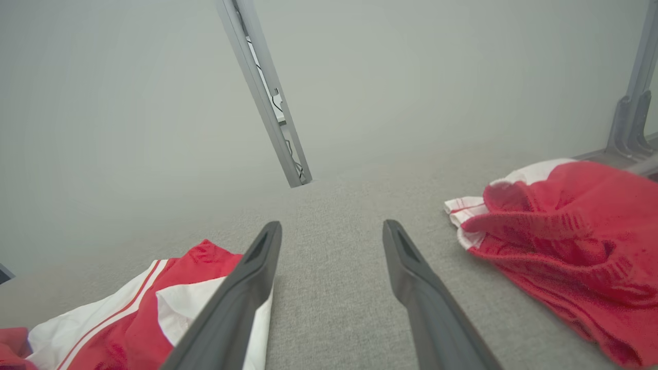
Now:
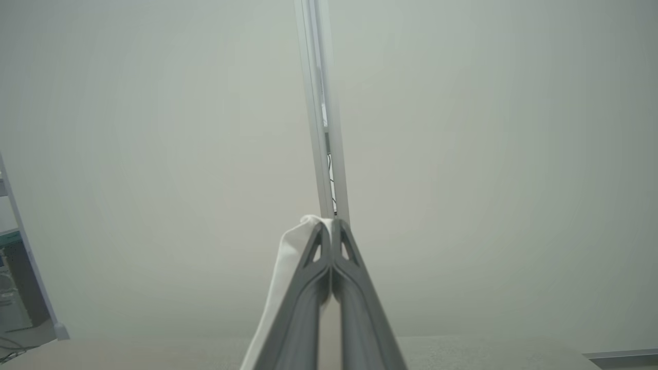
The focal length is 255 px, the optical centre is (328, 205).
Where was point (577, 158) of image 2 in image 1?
out of view
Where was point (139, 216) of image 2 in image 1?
[56, 154]
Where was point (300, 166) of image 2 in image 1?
[214, 50]
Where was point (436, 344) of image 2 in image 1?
[374, 172]
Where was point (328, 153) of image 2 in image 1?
[241, 27]
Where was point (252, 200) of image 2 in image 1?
[173, 103]
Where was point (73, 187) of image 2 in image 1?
out of view
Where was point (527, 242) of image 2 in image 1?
[457, 89]
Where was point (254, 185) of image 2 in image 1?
[170, 85]
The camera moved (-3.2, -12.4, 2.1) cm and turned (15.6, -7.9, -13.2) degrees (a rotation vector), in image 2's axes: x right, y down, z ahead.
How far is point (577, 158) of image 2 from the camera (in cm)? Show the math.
In image 1: out of view, so can't triangulate
Depth by eye ≈ 56.5 cm
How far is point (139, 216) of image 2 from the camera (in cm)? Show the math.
In image 1: (56, 154)
Lens distortion: too large to triangulate
Depth by eye ≈ 73.9 cm
